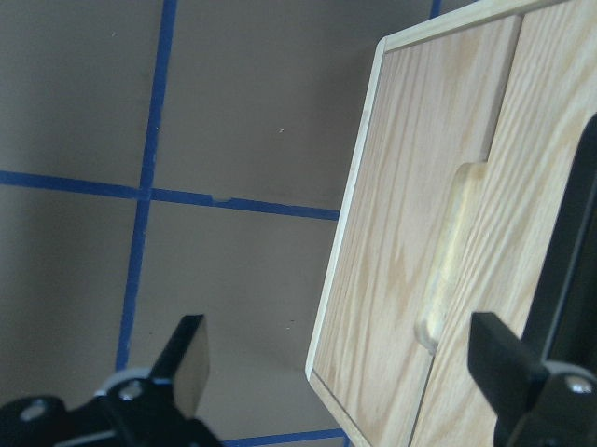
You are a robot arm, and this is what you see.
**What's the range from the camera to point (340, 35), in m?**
Roughly 0.386 meters.

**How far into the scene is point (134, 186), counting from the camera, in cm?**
Roughly 34.8 centimeters.

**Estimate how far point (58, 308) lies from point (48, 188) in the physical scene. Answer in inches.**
Roughly 3.8 inches.

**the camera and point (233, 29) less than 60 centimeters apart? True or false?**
True.

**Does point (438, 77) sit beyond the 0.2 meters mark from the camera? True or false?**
True.

